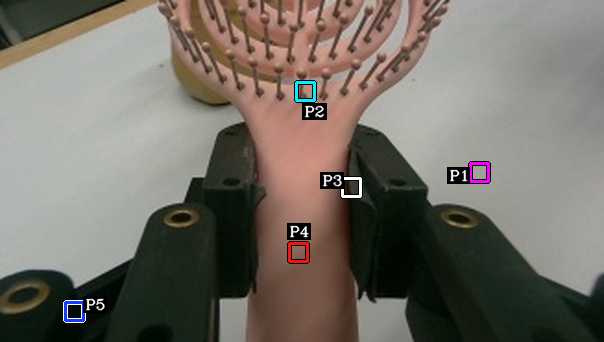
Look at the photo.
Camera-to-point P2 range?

roughly 4.0 in

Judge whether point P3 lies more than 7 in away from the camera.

no

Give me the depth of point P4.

roughly 3.7 in

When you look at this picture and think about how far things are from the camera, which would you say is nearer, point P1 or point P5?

point P5

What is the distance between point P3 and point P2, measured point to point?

roughly 1.1 in

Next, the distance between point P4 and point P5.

roughly 1.9 in

